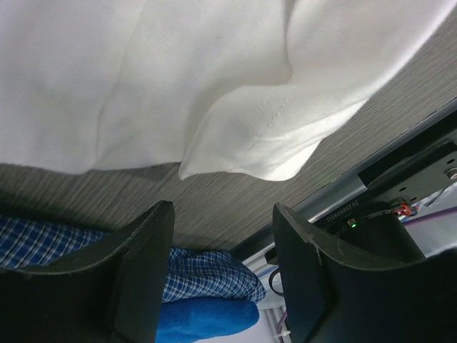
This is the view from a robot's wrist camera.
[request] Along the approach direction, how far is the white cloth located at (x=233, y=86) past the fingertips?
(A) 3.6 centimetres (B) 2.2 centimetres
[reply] B
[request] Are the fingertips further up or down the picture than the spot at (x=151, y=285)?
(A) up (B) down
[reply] A
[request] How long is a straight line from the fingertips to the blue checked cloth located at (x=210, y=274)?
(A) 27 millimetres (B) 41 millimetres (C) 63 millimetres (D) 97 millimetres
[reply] D
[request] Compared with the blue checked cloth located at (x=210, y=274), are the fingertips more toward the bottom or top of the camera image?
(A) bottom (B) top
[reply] B
